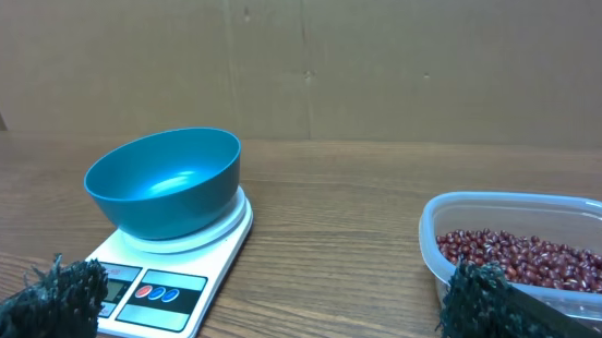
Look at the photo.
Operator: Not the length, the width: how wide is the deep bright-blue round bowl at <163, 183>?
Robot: 138 millimetres.
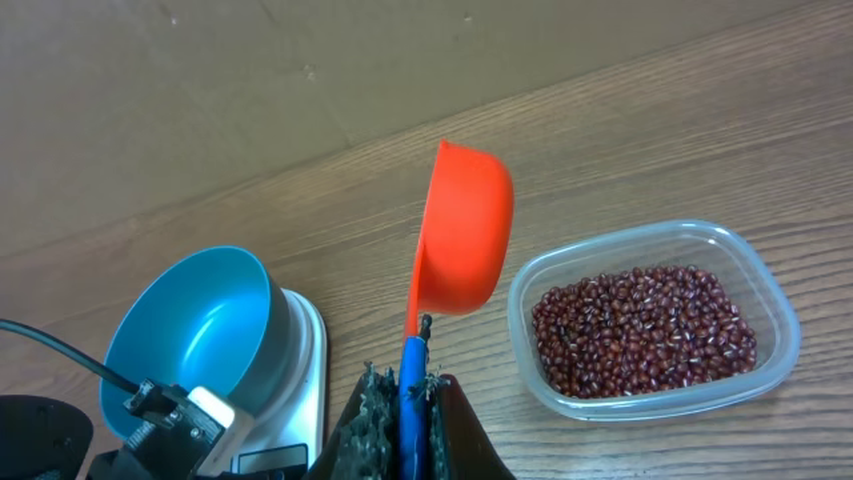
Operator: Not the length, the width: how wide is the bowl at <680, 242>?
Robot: 158 millimetres.
